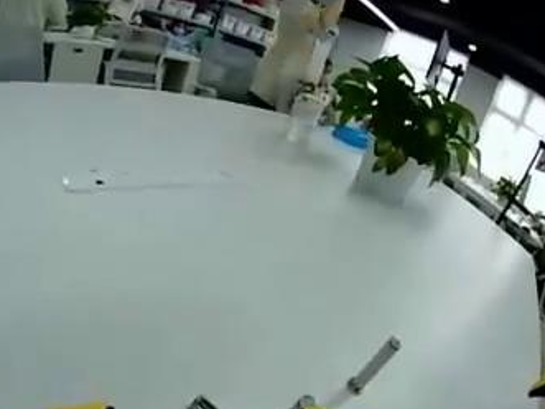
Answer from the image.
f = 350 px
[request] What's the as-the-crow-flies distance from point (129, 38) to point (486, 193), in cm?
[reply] 385.1 cm
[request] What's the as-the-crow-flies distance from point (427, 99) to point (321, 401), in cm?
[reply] 69.4 cm
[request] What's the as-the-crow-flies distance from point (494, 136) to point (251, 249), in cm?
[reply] 571.3 cm
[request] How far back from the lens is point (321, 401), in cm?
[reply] 23.3 cm
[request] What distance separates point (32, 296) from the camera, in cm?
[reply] 20.4 cm
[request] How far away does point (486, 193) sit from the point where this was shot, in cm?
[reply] 338.0 cm
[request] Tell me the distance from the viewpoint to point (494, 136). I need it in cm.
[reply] 465.0 cm
